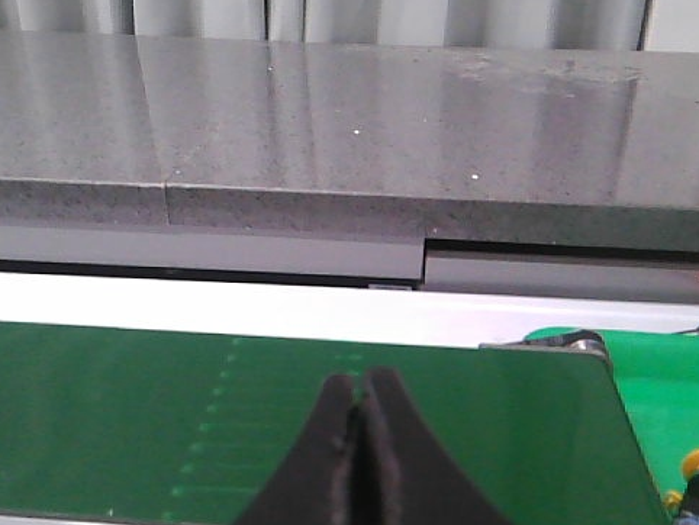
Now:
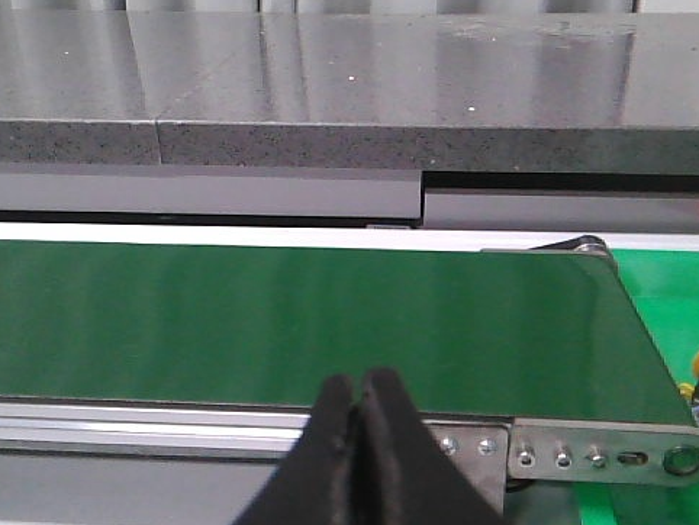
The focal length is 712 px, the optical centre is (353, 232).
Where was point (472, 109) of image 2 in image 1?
[475, 177]
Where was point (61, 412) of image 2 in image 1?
out of view
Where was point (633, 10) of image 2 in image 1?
[638, 47]
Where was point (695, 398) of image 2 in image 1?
[682, 508]
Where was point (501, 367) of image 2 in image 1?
[495, 490]
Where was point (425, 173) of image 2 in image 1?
[427, 240]
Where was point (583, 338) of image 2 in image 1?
[576, 456]
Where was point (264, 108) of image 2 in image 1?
[272, 169]
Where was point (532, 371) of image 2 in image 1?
[526, 496]
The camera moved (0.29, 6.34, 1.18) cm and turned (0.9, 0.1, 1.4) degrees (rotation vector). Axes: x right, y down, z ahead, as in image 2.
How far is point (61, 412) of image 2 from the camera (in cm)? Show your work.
Same point in image 1: out of view, so can't triangulate
Estimated depth: about 30.5 cm
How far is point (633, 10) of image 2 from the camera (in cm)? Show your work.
Same point in image 1: (638, 47)
Lens distortion: small
With the camera's turn undone = (638, 47) rotated by (-0.9, -0.1, -1.4) degrees = (631, 52)
Parallax in y = 52 - 10 = 42 px
Pixels from centre = 52 - 232 = -180 px
Depth = (focal length * move down - pixels from centre * move ahead) / parallax = (712 * 6.34 - (-180) * 1.18) / 42 = (4514.08 - (-212.4)) / 42 = 4726.48 / 42 = 112.5 cm
